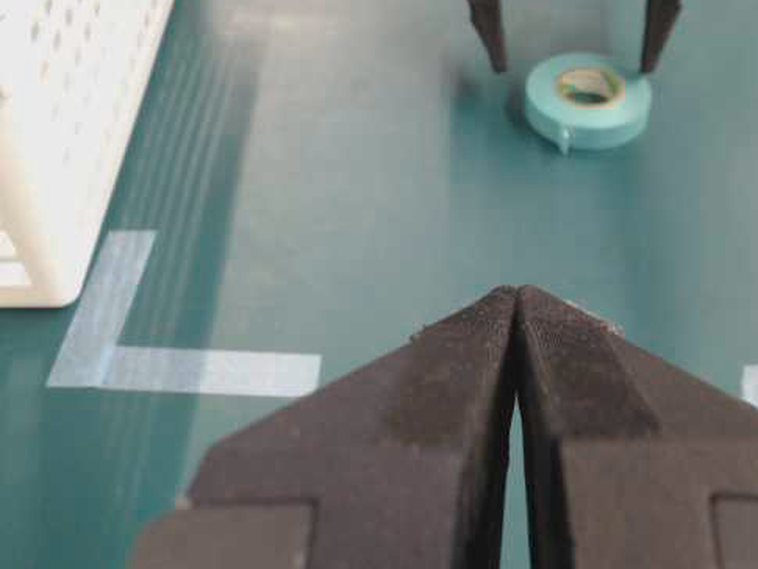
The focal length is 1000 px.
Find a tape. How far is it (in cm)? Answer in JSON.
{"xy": [585, 105], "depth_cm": 41.1}
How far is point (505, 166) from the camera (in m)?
0.395
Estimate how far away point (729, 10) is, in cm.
48.0
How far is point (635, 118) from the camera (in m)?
0.406
